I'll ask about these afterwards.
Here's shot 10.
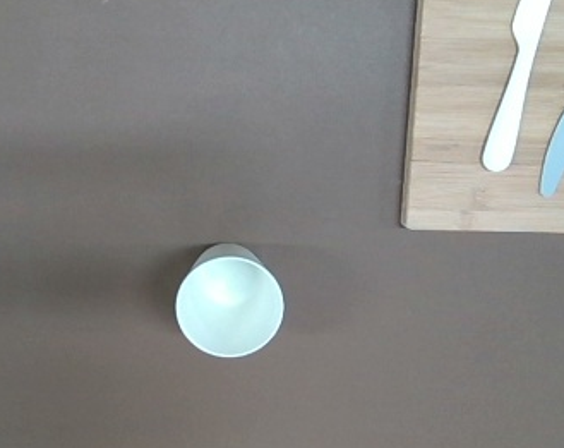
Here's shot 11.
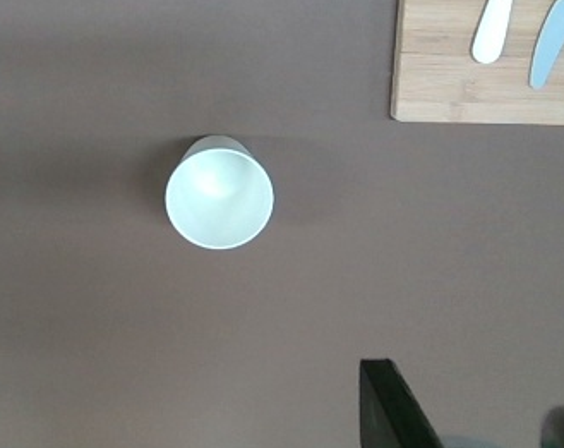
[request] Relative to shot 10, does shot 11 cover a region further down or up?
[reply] Down.
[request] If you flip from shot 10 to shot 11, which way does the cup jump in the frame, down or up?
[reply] Up.
